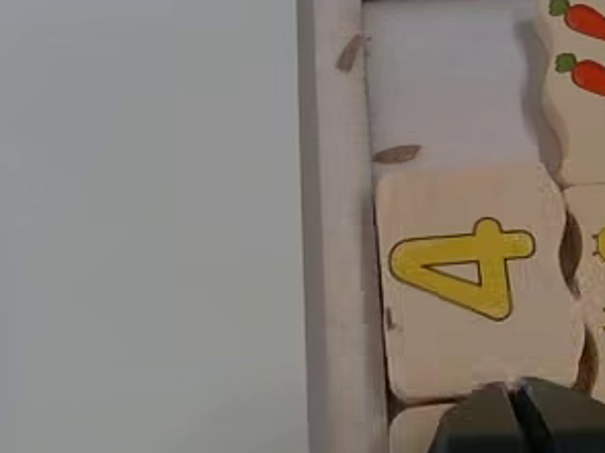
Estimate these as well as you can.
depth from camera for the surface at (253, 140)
Roughly 13.3 centimeters from the viewpoint.
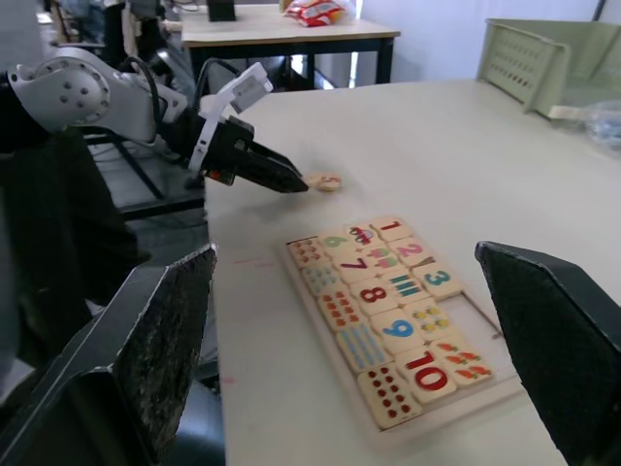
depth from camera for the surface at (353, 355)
Roughly 25.0 centimeters from the viewpoint.
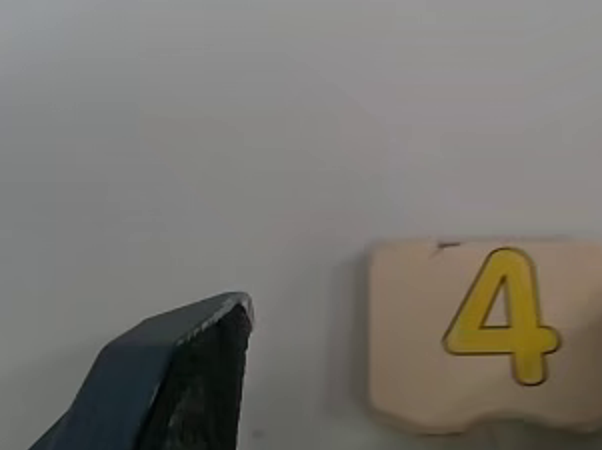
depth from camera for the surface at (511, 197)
Roughly 11.8 centimeters from the viewpoint.
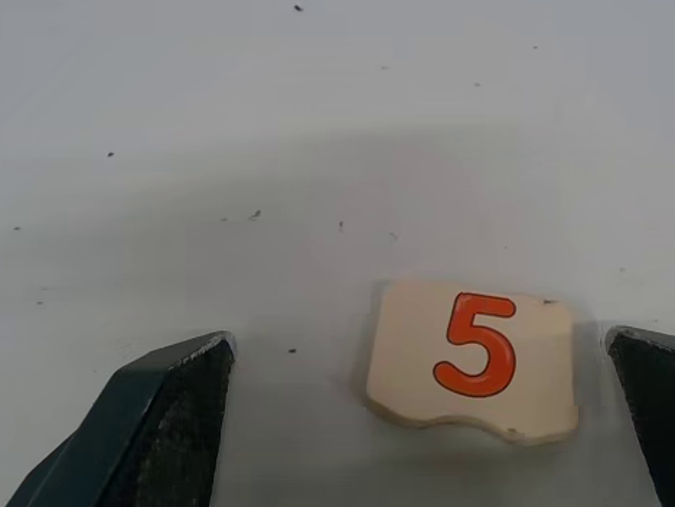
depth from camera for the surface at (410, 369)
Roughly 10.1 centimeters from the viewpoint.
